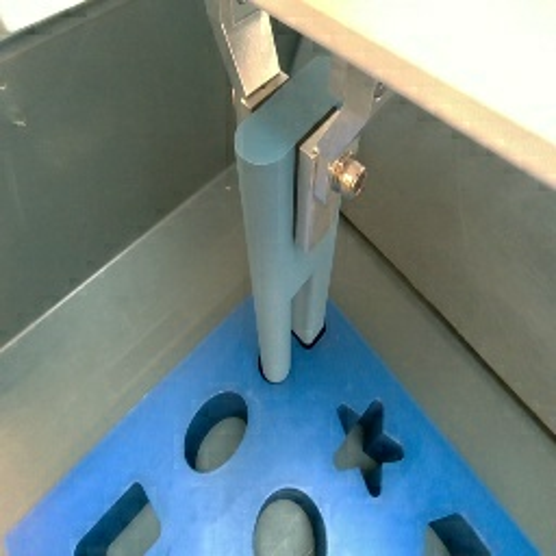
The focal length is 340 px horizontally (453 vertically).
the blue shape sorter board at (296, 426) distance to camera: 227 mm
